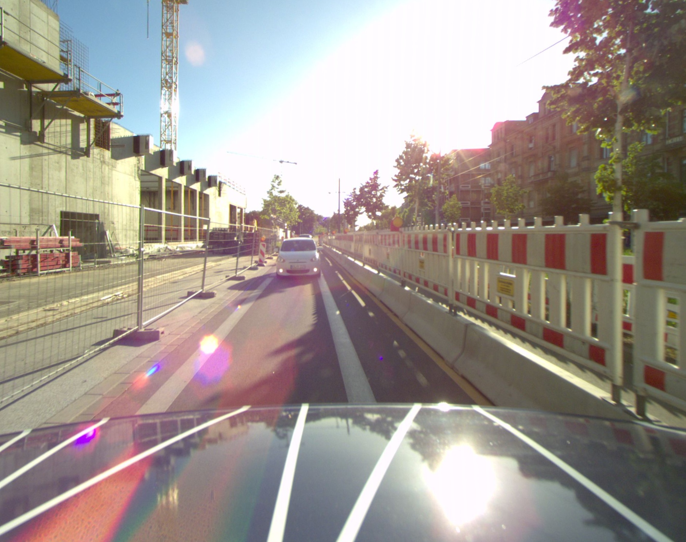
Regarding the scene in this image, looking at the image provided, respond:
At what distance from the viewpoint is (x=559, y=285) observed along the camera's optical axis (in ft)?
8.22

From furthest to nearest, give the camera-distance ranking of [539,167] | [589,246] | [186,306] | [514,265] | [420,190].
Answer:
[539,167] > [589,246] > [420,190] > [186,306] > [514,265]

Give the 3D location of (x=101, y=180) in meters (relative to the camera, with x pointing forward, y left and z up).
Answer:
(15.63, 12.67, 4.67)

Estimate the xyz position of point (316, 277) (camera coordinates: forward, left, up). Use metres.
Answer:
(11.92, 1.00, -0.21)

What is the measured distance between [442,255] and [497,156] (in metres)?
58.2

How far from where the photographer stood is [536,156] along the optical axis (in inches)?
1796

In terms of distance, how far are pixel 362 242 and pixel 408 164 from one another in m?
5.58

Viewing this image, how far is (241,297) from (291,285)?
246cm

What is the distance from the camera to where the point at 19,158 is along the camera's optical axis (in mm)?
11247

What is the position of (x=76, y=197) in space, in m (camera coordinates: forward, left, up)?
(14.14, 12.68, 3.46)

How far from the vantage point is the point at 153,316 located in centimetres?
669

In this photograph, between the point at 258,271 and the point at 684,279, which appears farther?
the point at 258,271

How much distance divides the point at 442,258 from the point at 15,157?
15.9 metres

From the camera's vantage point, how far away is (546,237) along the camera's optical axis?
148ft

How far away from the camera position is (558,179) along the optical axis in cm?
4177

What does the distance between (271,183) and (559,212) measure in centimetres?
2912

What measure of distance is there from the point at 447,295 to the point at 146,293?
8085 mm

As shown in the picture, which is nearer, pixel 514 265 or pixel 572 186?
pixel 514 265

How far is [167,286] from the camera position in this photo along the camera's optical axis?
10.1m

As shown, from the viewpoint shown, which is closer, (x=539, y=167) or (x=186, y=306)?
(x=186, y=306)

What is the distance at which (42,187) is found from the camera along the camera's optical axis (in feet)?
40.5

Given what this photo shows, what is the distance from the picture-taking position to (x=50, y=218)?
507 inches

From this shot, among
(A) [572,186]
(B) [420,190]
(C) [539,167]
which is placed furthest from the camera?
(C) [539,167]
